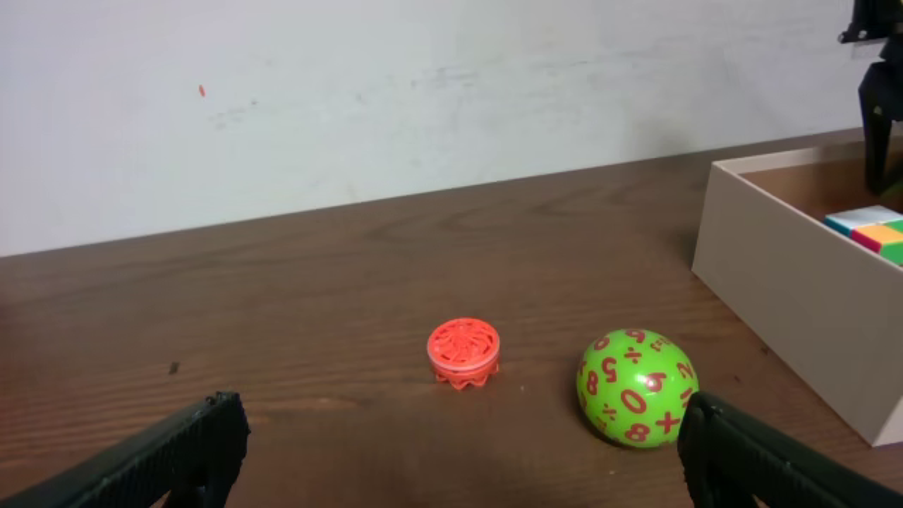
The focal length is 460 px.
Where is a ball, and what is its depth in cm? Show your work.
Location: (638, 381)
Edges: (611, 438), (657, 333)
Size in the image = √((657 - 611)² + (438 - 333)²) = 115 px
True size ≈ 6.2 cm
Depth = focal length × true size / size in the image = 460 × 6.2 / 115 = 24.8 cm
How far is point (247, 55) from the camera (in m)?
0.502
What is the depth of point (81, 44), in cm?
47.7
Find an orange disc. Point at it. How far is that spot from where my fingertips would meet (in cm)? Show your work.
Where the fingertips would meet: pixel (450, 417), depth ≈ 9.5 cm
Orange disc: pixel (462, 345), depth ≈ 32.1 cm
Forward = object depth - fingertip depth = 32.1 - 9.5 = 22.6 cm
Right of the fingertips ≈ 0.6 cm
Down from the fingertips ≈ 2.9 cm
Straight-line distance = √(forward² + right² + down²) = √(22.6² + 0.6² + 2.9²) = 22.8 cm
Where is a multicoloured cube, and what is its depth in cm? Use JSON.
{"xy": [869, 225], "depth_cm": 30.7}
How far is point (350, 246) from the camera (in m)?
0.510
